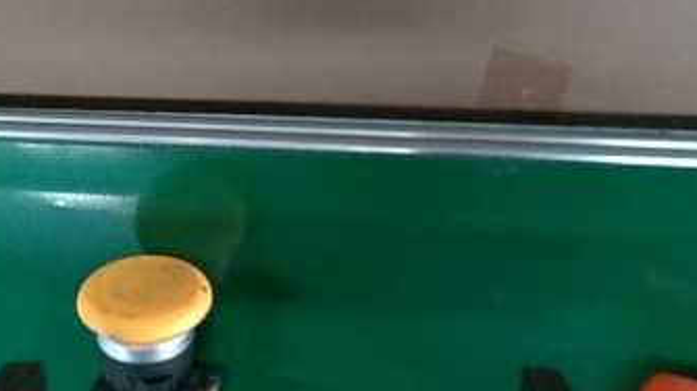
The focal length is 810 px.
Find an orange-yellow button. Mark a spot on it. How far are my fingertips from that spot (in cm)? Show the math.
Where the fingertips would meet: pixel (291, 389), depth ≈ 16.4 cm
Orange-yellow button: pixel (146, 300), depth ≈ 24.1 cm
Forward = object depth − fingertip depth = 24.1 − 16.4 = 7.7 cm
Right of the fingertips ≈ -4.8 cm
Down from the fingertips ≈ 0.1 cm
Distance = √(forward² + right² + down²) = √(7.7² + (-4.8)² + 0.1²) = 9.1 cm
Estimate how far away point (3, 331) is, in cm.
27.2
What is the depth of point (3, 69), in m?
0.322
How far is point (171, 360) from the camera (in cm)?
24.7
